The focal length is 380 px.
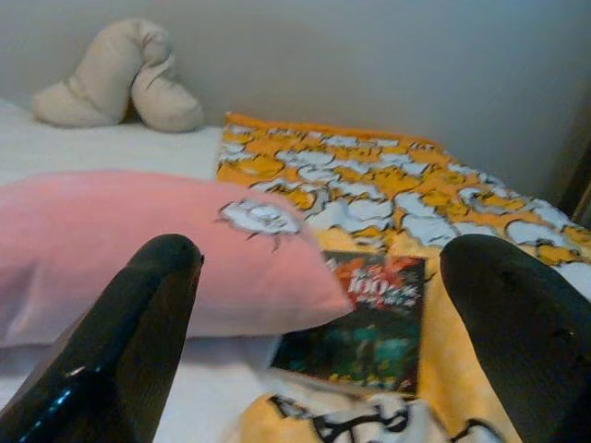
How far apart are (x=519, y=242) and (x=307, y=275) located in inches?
20.98

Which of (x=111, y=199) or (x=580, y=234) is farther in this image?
(x=580, y=234)

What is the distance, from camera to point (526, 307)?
7.1 centimetres

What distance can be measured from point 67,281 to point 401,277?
35.7cm

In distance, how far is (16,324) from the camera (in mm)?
318

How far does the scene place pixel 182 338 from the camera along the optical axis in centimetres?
9.0

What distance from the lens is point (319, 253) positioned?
0.381 metres

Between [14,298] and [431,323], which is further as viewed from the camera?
[431,323]

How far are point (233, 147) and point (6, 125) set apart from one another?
0.623 m

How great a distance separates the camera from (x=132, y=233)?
0.338 meters

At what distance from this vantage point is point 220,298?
0.333 meters

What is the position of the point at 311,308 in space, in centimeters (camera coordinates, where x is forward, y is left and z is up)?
(33.9, -1.5, -8.2)

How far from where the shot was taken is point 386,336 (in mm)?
391

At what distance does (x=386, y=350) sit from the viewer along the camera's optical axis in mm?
376

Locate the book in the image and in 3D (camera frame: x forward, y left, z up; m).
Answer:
(365, 318), at (0.415, -0.077, -0.112)

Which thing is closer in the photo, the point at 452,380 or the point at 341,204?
the point at 452,380

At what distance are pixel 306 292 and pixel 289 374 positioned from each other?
0.095 meters

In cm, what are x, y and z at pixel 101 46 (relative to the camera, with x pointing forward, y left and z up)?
(107.8, 56.4, 49.9)
